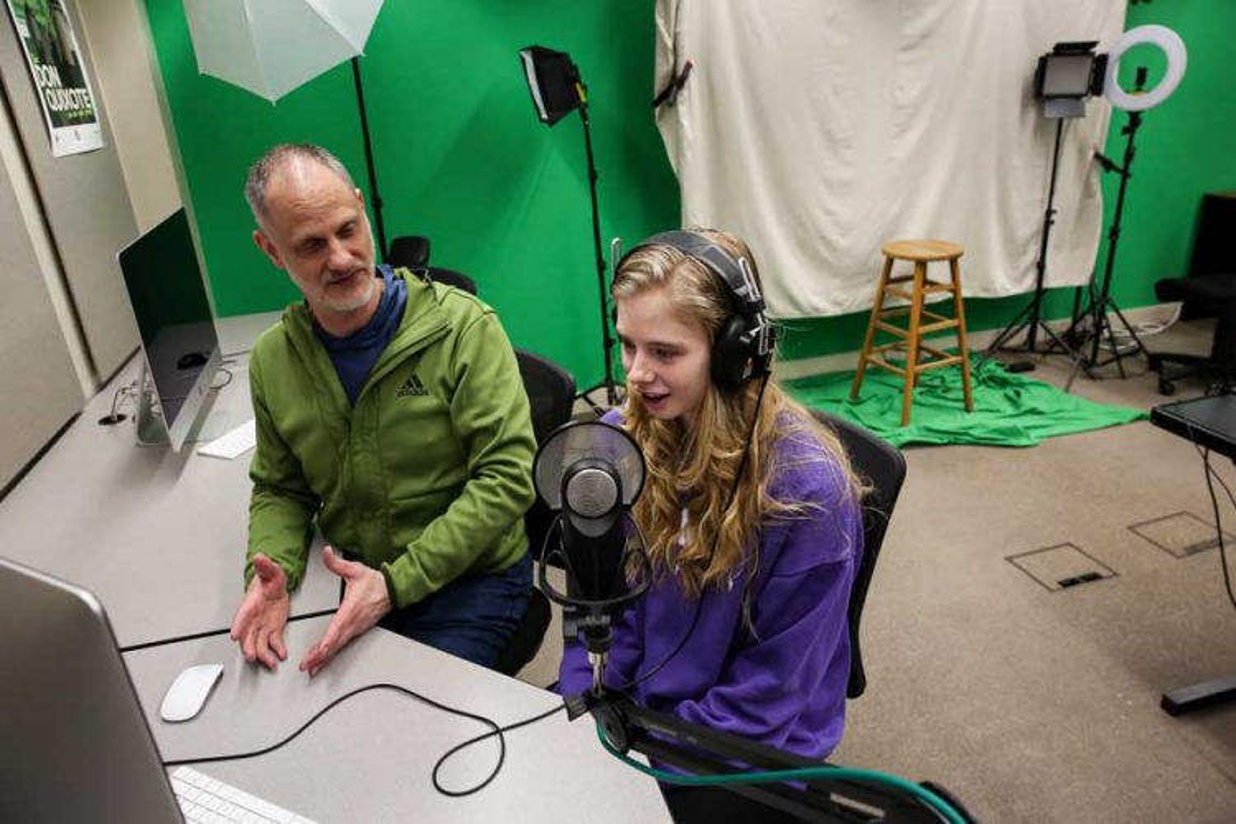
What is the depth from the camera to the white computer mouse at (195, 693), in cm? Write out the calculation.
Edges: (206, 664), (171, 723)
Real size across the view ≈ 9.2 cm
Size in the image = √((206 - 171)² + (723 - 664)²) = 69 px
Focal length ≈ 770 px
Depth = focal length × real size / size in the image = 770 × 9.2 / 69 = 102.7 cm
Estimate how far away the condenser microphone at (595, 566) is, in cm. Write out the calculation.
Edges: (589, 419), (595, 690)
Real size across the view ≈ 19.8 cm
Size in the image = √((595 - 589)² + (690 - 419)²) = 271 px
Depth = focal length × real size / size in the image = 770 × 19.8 / 271 = 56.3 cm
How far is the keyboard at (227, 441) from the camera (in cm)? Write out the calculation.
Edges: (197, 453), (255, 422)
Real size across the view ≈ 15.4 cm
Size in the image = √((255 - 197)² + (453 - 422)²) = 66 px
Depth = focal length × real size / size in the image = 770 × 15.4 / 66 = 179.7 cm
